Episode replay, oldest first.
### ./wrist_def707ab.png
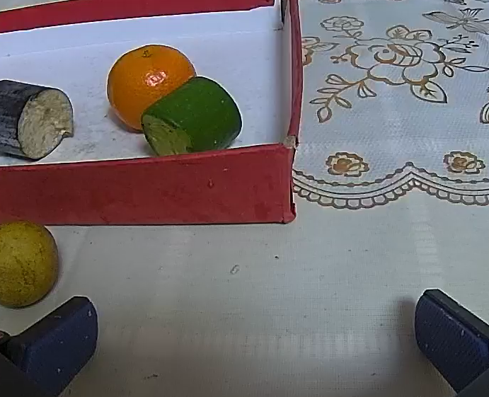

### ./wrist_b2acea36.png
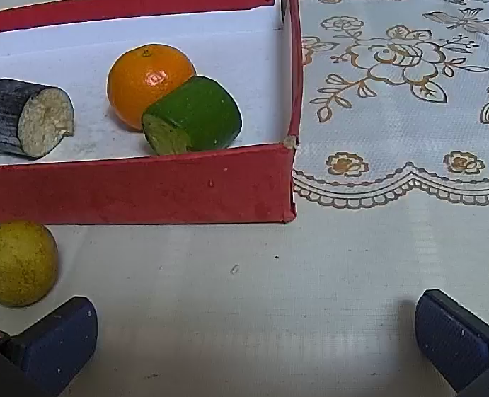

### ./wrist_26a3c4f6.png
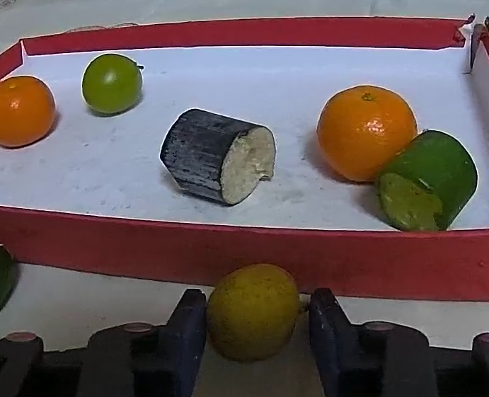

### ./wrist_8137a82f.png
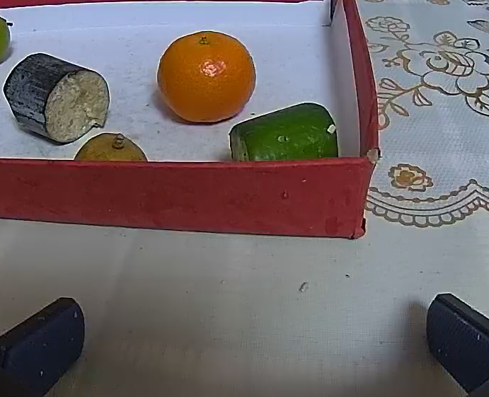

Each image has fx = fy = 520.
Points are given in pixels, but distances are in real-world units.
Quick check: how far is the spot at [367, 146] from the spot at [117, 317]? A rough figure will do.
96 mm
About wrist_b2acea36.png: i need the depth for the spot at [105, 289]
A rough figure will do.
174 mm
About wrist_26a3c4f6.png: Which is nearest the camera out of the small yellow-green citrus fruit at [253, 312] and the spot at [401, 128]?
The small yellow-green citrus fruit at [253, 312]
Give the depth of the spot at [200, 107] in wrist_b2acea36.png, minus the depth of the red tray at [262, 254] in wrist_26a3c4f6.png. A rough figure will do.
41 mm
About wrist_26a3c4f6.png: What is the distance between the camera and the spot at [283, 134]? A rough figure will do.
261 mm
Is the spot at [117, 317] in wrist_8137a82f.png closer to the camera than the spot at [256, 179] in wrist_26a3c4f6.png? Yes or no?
Yes
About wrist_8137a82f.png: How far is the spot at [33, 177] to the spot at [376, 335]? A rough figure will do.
120 mm
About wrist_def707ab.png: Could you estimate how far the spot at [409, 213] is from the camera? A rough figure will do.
192 mm
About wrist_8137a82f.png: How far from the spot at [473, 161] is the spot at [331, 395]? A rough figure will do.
128 mm
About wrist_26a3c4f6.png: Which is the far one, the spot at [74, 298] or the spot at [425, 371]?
The spot at [74, 298]
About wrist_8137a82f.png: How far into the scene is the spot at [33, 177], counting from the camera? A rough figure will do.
167 mm
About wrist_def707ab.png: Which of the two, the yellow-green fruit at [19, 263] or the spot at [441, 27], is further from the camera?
The spot at [441, 27]
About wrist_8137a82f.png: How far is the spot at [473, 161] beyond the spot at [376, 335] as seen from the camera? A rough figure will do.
63 mm
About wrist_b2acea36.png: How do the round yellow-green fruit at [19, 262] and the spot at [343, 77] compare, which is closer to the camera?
The round yellow-green fruit at [19, 262]
